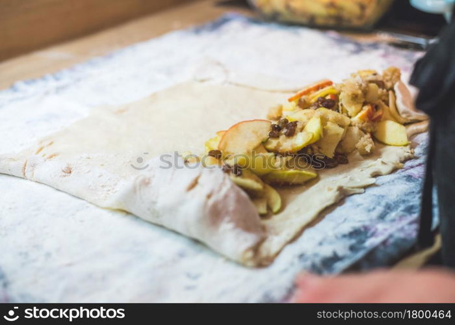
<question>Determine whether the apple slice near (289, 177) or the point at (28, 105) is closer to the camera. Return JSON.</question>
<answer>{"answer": "apple slice near (289, 177)"}</answer>
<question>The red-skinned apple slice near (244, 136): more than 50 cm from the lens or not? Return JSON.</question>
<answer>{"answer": true}</answer>
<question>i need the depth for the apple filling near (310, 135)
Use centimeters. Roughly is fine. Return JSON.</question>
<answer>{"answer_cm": 69}</answer>
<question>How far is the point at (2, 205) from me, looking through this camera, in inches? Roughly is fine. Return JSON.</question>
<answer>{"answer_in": 27}</answer>
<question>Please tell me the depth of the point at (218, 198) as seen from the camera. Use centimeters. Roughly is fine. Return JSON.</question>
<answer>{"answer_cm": 61}</answer>
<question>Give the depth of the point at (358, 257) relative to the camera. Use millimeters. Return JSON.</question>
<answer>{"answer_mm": 598}</answer>
